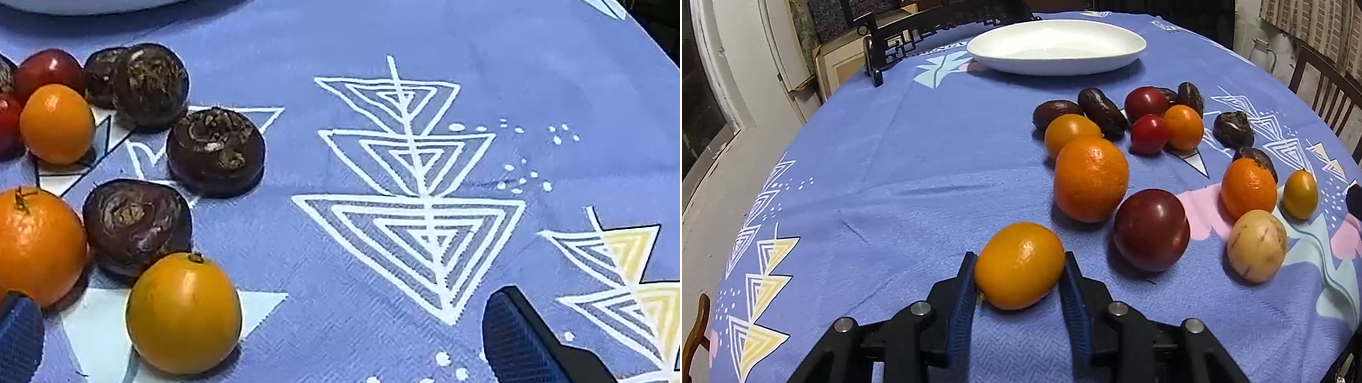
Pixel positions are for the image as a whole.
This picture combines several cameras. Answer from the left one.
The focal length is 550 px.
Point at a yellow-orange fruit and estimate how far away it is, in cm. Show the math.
Pixel: (183, 314)
Edge pixels: (142, 273), (227, 359)
Apparent span = √((227 − 142)² + (359 − 273)²) = 121 px
Real span ≈ 3.7 cm
Depth = focal length × real span / apparent span = 550 × 3.7 / 121 = 16.8 cm
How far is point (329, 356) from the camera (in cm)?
17.4
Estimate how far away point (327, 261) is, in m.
0.210
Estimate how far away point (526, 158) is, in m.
0.261
